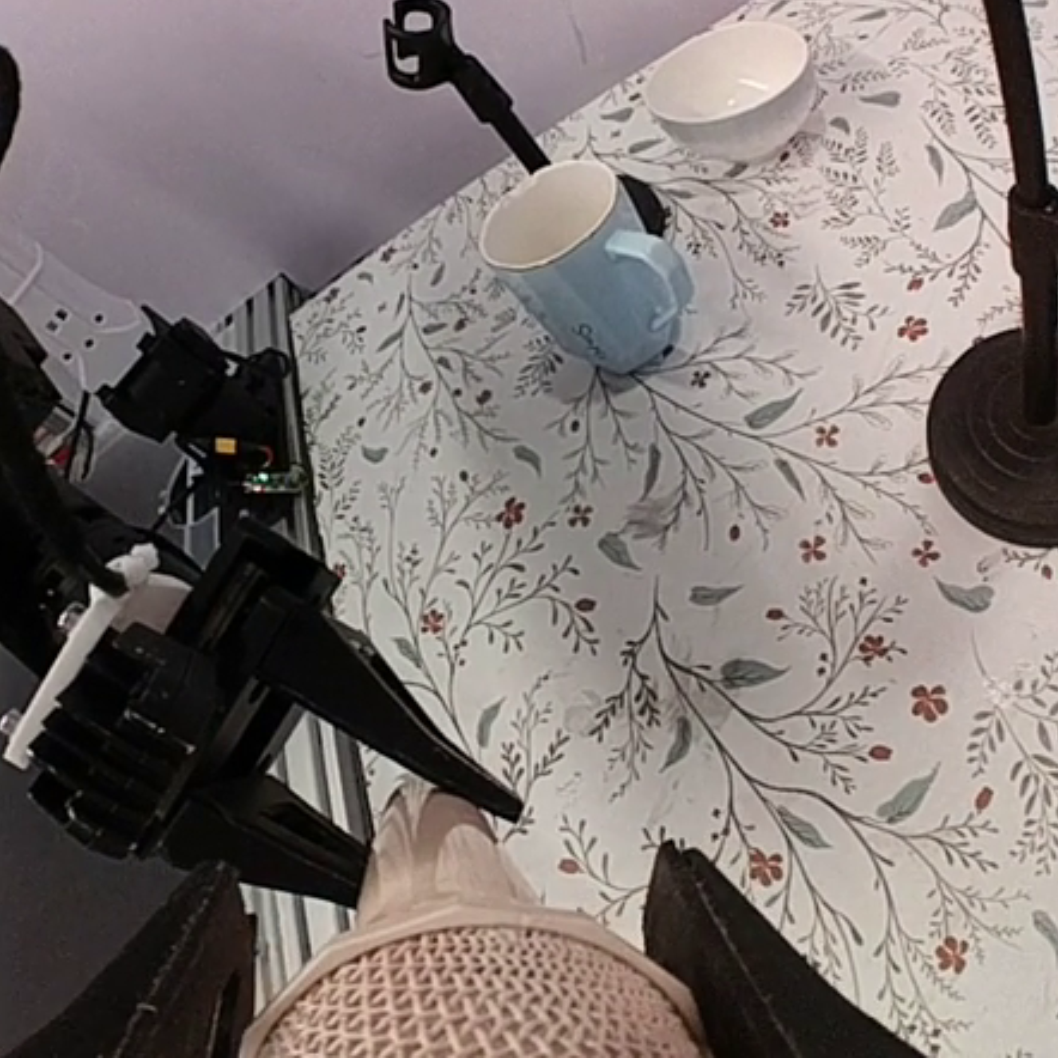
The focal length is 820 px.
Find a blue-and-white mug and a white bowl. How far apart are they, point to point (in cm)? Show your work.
Blue-and-white mug: at (606, 286), depth: about 40.6 cm
White bowl: at (745, 77), depth: about 49.6 cm
Offset across the image: about 22.2 cm
Depth offset = 49.6 - 40.6 = 9.0 cm
Distance = sqrt(offset across the image^2 + depth offset^2) = sqrt(22.2^2 + 9.0^2) = 24.0 cm
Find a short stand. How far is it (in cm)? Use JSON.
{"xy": [424, 58], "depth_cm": 42.7}
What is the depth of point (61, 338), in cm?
49.1
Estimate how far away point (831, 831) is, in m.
0.284
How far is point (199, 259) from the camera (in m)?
0.779
